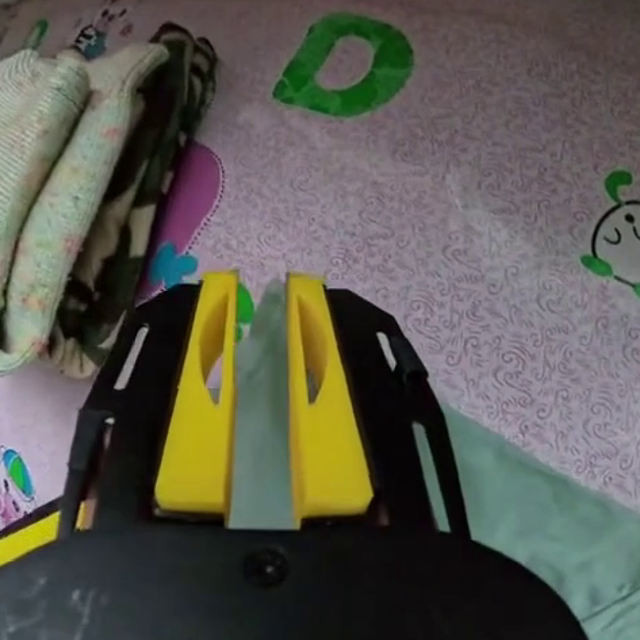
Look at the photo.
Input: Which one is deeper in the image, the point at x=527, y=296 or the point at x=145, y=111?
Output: the point at x=145, y=111
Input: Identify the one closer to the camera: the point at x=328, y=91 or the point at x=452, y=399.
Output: the point at x=452, y=399
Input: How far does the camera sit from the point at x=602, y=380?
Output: 18.6 centimeters
